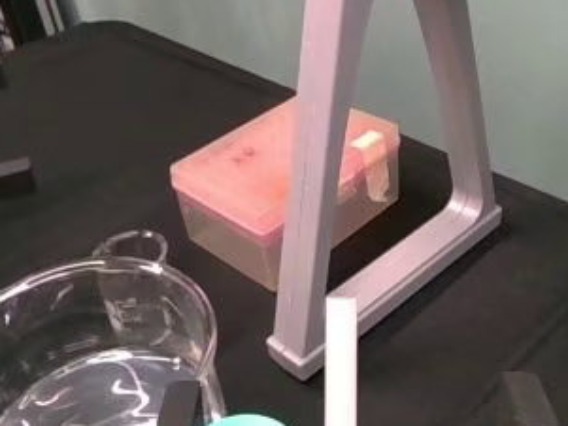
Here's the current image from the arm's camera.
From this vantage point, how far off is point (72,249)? 48.1 centimeters
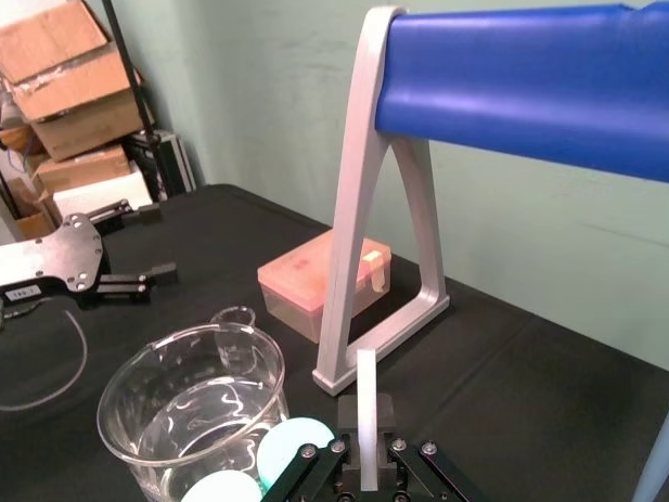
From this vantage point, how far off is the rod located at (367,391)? 15.6 centimeters
